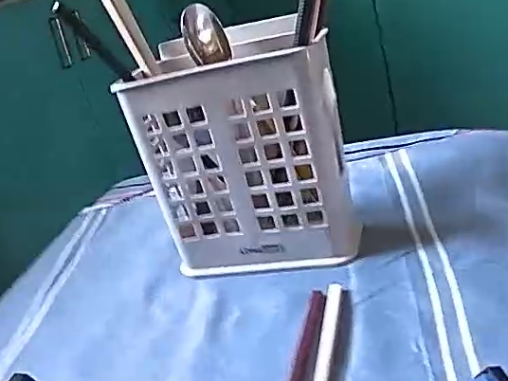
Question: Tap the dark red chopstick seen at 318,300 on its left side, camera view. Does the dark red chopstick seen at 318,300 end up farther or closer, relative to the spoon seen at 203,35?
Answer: Farther

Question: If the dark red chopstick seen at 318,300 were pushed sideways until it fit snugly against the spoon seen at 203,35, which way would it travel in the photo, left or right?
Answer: Left

